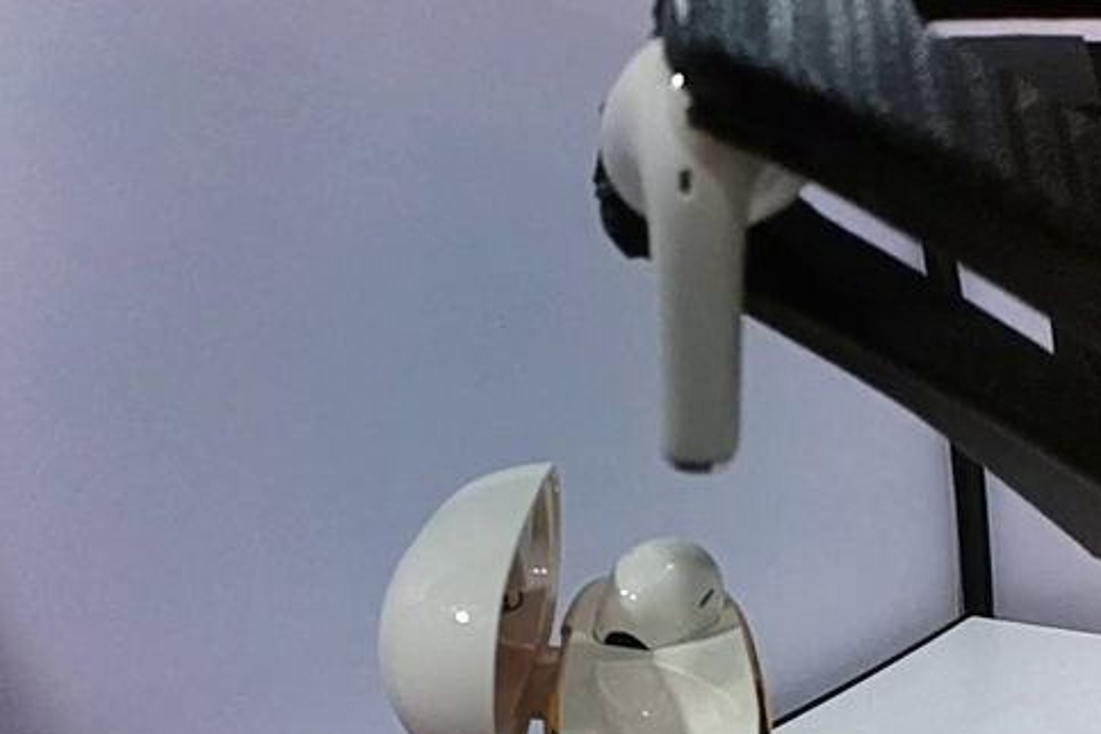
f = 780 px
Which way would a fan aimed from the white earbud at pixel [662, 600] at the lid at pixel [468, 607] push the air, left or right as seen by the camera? Left
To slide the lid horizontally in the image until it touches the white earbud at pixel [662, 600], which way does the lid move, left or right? Right
